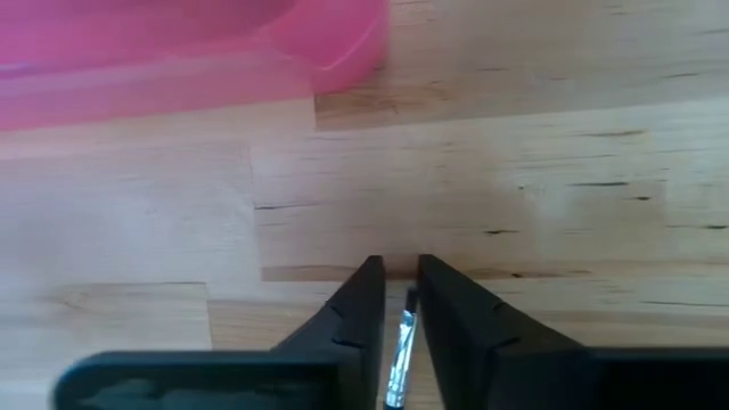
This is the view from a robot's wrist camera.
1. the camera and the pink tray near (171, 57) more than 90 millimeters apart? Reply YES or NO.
YES.
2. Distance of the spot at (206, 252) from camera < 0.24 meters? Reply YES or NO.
YES.
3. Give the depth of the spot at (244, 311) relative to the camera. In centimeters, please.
Roughly 12.4 centimeters.
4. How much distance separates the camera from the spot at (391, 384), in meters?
The depth is 0.117 meters.
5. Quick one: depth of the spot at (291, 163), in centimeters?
Looks like 11.5 centimeters.
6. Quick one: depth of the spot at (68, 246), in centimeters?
I'd estimate 13.5 centimeters.
